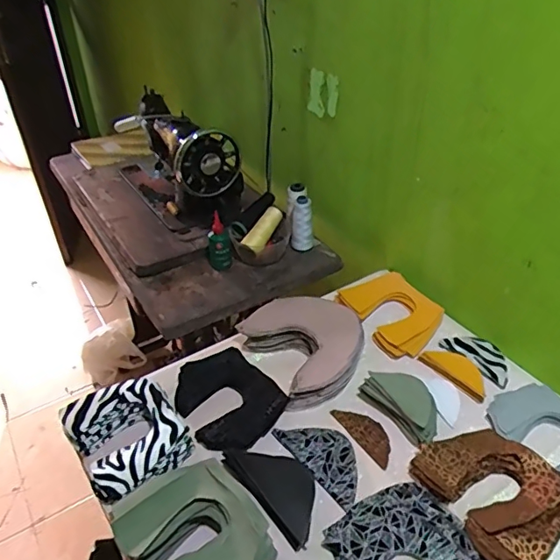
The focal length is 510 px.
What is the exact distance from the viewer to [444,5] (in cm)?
68.5

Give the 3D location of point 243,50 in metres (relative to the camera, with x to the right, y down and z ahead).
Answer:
(-0.085, -0.532, 1.192)

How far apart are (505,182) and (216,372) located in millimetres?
490

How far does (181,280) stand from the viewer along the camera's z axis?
993mm

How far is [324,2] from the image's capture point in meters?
0.886

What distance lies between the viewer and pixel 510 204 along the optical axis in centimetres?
70.7

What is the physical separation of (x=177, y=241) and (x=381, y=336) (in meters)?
0.474

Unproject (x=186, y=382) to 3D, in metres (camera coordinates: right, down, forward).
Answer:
(-0.138, 0.151, 0.759)

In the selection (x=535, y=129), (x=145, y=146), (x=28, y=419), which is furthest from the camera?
(x=28, y=419)

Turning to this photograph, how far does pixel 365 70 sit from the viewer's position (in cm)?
86.5

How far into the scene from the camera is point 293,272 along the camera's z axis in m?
1.013

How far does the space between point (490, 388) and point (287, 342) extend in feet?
0.998

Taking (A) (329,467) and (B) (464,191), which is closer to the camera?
(A) (329,467)

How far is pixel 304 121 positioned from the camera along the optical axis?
106.1cm

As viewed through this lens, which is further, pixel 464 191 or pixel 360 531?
pixel 464 191

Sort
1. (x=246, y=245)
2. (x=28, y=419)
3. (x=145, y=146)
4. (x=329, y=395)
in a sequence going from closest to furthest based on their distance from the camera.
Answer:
(x=329, y=395)
(x=246, y=245)
(x=145, y=146)
(x=28, y=419)

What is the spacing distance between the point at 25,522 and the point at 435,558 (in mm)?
1207

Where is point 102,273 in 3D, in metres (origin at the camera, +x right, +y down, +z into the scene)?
(-0.785, -0.027, 2.278)

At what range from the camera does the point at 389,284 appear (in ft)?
3.002

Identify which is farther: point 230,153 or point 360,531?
point 230,153

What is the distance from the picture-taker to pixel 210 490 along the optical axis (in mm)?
597

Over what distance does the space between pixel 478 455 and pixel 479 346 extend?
0.672 ft

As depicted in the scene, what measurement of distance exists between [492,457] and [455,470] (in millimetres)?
53
